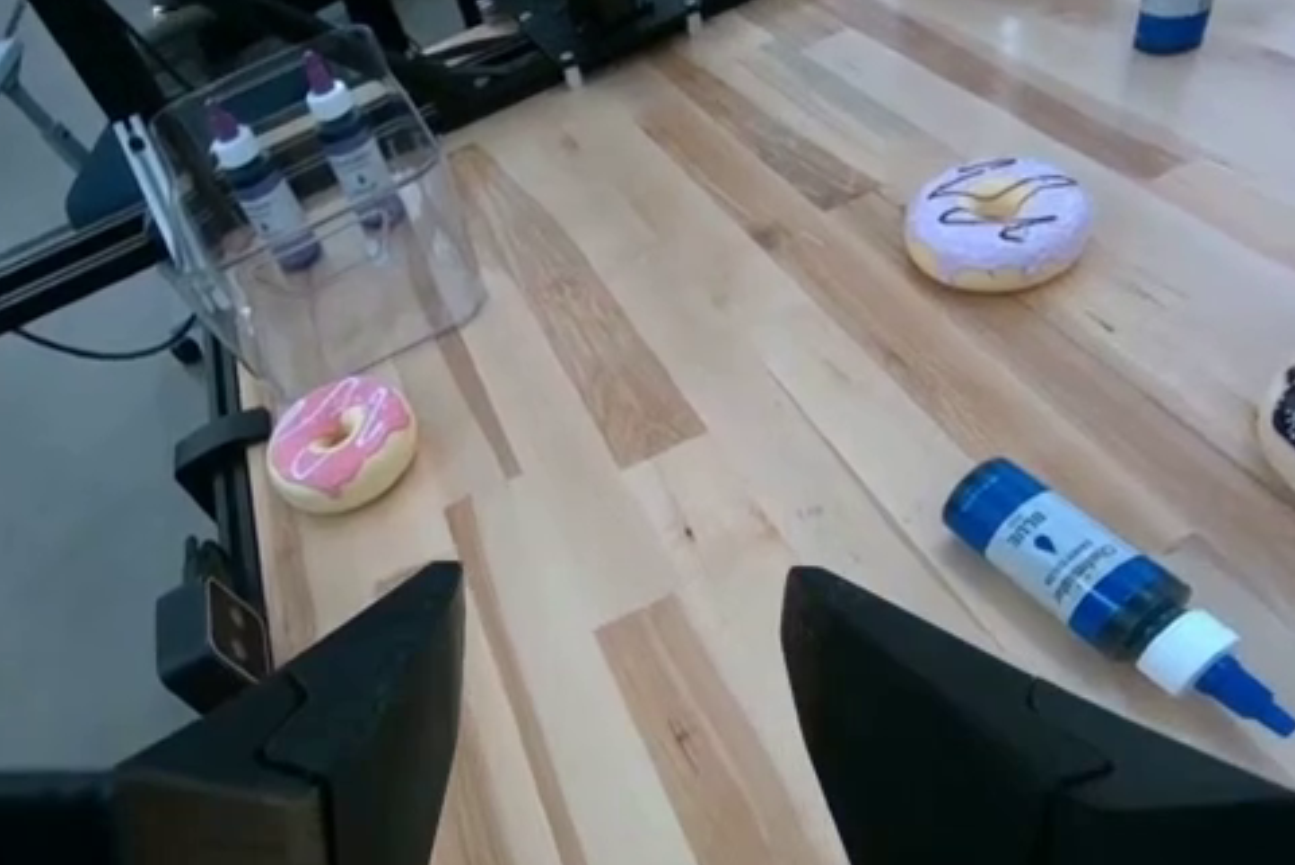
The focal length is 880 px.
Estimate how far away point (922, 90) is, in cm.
56.2
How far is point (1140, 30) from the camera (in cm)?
51.8
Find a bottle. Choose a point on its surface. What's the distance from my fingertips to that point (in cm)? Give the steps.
Where the fingertips would meet: pixel (628, 601), depth ≈ 10.9 cm
Bottle: pixel (1110, 591), depth ≈ 28.6 cm
Ahead = object depth - fingertip depth = 28.6 - 10.9 = 17.7 cm
Right of the fingertips ≈ 17.7 cm
Down from the fingertips ≈ 2.7 cm
Distance = √(ahead² + right² + down²) = √(17.7² + 17.7² + 2.7²) = 25.2 cm
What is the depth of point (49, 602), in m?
1.83
